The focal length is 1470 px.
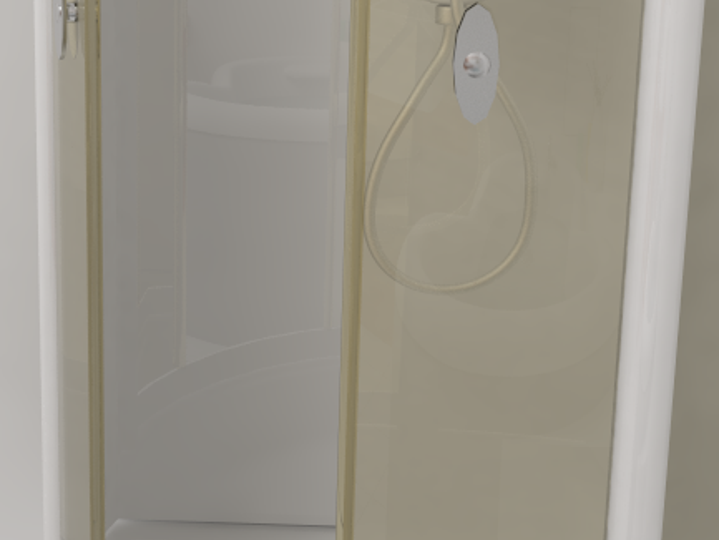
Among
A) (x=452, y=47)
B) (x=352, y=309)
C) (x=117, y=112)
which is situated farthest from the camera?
(x=117, y=112)

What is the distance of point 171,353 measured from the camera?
233cm

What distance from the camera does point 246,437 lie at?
7.79ft

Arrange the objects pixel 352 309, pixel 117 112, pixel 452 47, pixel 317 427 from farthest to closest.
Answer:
pixel 317 427 → pixel 117 112 → pixel 352 309 → pixel 452 47

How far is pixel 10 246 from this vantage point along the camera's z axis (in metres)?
2.30

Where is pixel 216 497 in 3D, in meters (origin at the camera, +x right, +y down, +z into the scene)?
(-0.23, 0.37, 2.40)

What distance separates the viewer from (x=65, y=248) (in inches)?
71.0

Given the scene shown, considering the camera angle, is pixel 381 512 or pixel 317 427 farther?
pixel 317 427

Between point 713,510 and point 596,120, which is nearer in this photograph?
point 596,120

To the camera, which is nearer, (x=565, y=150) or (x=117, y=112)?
(x=565, y=150)

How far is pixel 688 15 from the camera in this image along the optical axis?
4.29 feet

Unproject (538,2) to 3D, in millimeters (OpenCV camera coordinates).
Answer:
(161, -241, 1330)

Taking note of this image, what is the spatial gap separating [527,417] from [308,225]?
2.96 feet

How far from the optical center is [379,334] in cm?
144

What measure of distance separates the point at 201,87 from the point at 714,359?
1043mm

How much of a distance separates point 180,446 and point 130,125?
528 mm

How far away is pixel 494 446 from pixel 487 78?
0.36 metres

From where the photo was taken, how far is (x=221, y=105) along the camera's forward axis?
2.23 metres

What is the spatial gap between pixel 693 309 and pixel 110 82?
1.09 m

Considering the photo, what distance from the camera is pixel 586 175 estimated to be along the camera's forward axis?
137 cm

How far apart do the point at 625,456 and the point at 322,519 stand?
1.06 m

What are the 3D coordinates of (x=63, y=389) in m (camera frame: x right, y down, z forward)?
(-0.38, 0.15, 1.88)

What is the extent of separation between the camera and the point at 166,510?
7.89 feet
